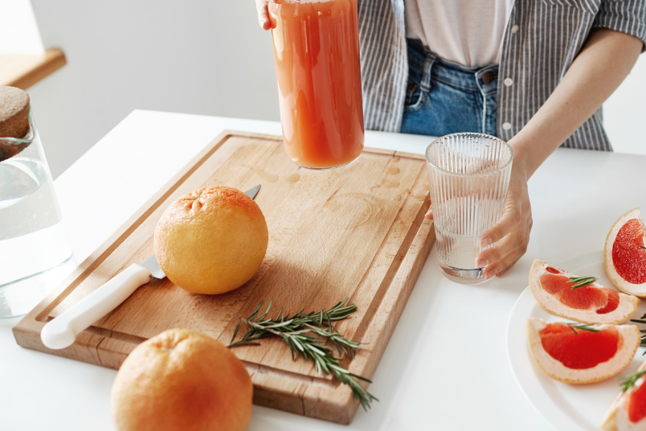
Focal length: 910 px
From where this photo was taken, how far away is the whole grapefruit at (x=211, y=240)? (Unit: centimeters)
81.1 centimeters or so.
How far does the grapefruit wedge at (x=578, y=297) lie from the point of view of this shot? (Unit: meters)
0.819 meters from the camera.
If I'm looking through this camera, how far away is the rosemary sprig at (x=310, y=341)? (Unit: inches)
I'd estimate 31.0 inches.
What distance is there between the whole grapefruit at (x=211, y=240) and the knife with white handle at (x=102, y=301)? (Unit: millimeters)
Estimated: 114 millimeters.
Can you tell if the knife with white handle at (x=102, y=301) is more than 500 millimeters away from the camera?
Yes
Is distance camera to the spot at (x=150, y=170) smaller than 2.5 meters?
Yes
